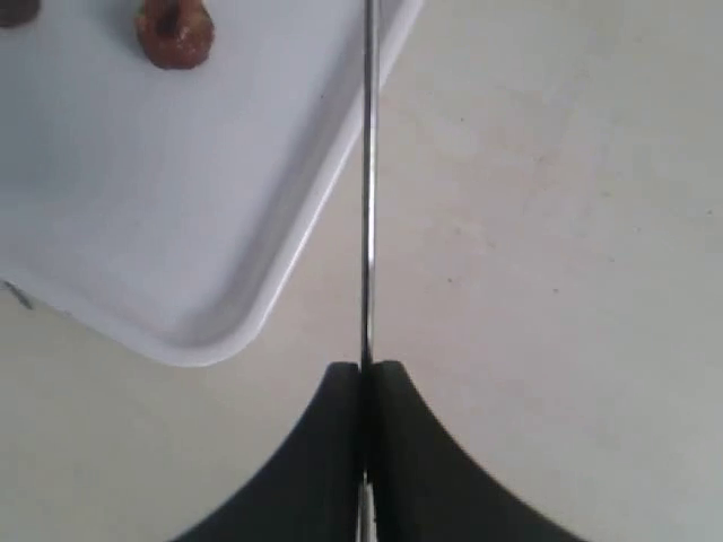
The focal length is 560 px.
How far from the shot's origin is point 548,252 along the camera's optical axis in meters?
0.195

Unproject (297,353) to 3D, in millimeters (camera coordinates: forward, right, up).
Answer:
(201, -22, -38)

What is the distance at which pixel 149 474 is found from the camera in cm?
20.5

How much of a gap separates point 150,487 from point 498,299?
0.143 metres

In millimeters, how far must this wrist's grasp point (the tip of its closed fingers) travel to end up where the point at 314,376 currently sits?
83

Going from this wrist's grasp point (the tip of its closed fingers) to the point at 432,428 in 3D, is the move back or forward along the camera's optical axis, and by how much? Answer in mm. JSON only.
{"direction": "back", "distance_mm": 32}

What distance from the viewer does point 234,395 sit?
20.3 centimetres

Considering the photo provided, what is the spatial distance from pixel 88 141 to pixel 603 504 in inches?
8.77

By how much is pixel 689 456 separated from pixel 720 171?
0.098m

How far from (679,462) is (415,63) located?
16.5 centimetres

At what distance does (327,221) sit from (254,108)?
1.91 inches

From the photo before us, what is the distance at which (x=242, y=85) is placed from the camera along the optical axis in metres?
0.202

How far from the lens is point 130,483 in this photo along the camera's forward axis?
0.674ft

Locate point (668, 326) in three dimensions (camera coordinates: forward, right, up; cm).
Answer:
(19.2, 10.5, -2.6)

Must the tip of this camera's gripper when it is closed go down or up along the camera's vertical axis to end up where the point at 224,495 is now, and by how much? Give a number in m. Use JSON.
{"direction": "down", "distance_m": 0.055}

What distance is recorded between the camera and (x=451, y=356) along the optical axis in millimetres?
197

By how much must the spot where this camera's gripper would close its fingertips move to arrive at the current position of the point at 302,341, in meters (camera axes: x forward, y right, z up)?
(0.081, -0.022, 0.000)

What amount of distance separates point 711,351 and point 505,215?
0.271ft

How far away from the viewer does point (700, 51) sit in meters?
0.192

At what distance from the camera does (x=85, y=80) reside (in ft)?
0.674

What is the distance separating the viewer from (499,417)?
19.6cm

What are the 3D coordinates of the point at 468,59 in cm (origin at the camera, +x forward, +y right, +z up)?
(19.8, 3.8, 6.7)
